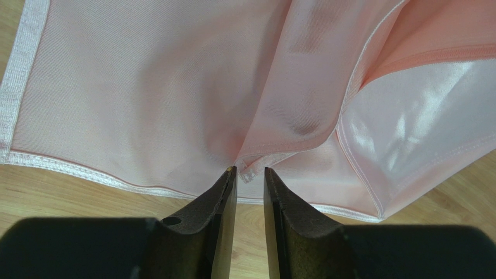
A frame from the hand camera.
Question: how far ahead along the gripper direction is the pink cloth at 162,91
Answer: 30 millimetres.

Question: Need to know: does aligning with the pink cloth at 162,91 require a leftward move of the jaws? Reply YES or NO.
Answer: YES.

